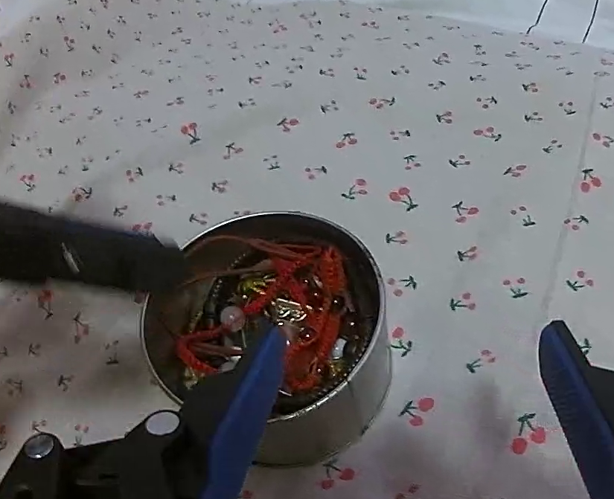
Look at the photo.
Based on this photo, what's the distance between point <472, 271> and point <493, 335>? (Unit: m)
0.038

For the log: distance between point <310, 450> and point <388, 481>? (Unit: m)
0.031

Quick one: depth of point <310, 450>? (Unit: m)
0.162

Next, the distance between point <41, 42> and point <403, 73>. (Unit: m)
0.390

